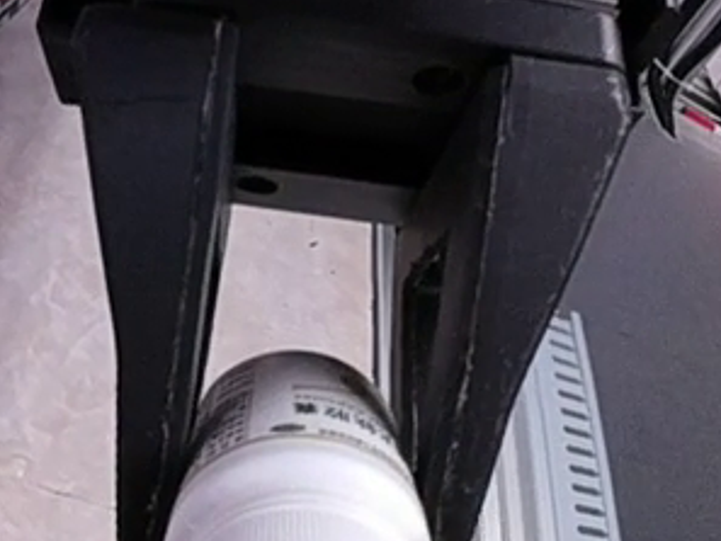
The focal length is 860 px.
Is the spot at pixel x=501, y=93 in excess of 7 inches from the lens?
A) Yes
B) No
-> B)
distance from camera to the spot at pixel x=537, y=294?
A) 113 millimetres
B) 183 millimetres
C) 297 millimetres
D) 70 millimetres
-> A)
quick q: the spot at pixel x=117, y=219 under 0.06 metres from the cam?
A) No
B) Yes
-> A)
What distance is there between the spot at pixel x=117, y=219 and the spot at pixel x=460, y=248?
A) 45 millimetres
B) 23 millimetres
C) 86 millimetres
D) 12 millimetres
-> A)
